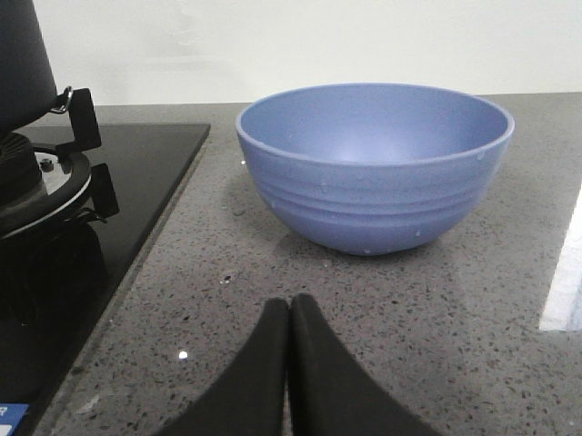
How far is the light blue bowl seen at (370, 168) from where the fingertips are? It's 3.5 inches.
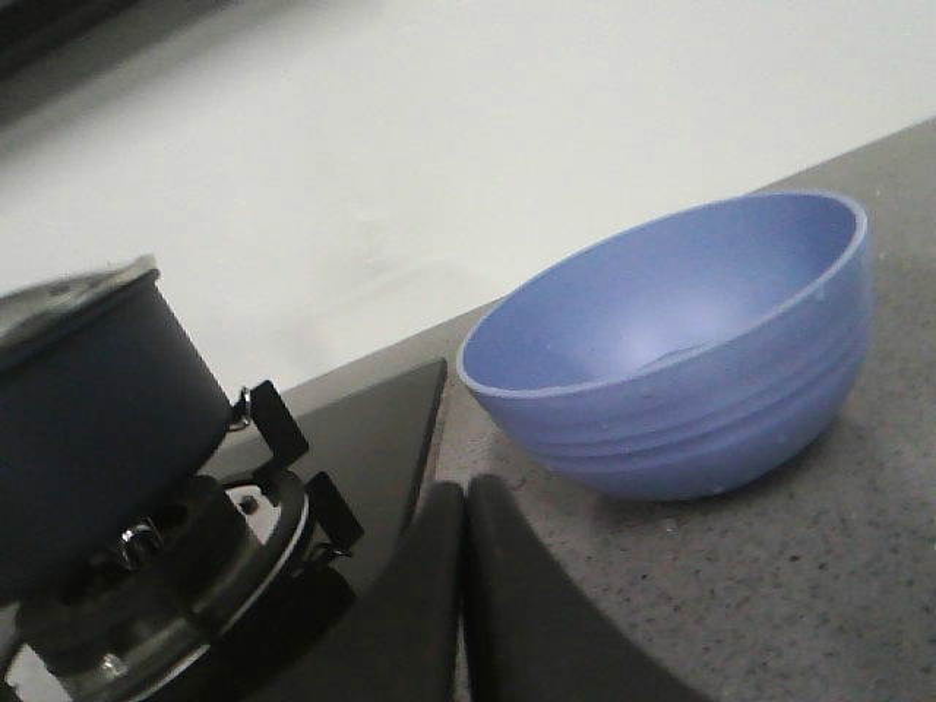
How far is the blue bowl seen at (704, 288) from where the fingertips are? It's 9.2 inches.
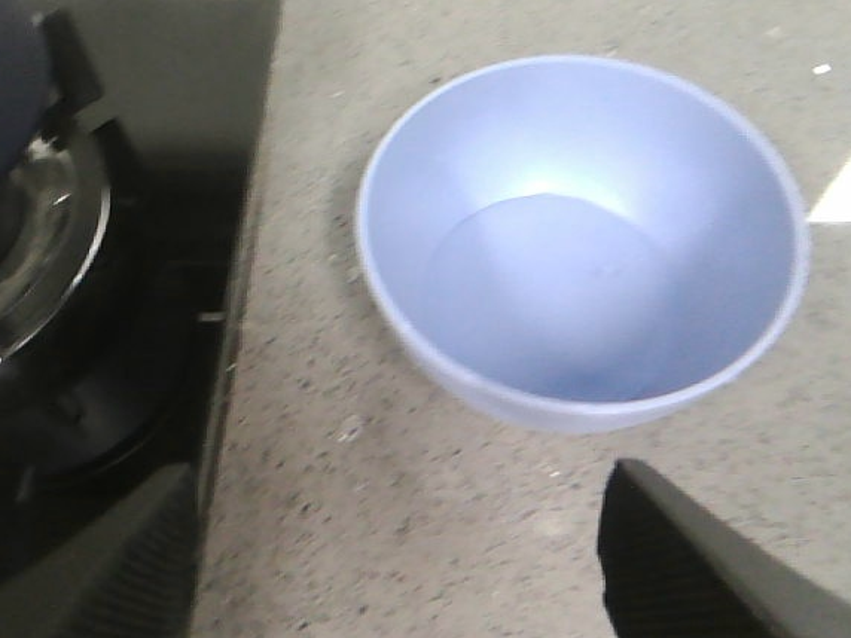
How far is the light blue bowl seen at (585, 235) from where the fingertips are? It's 8.9 inches.
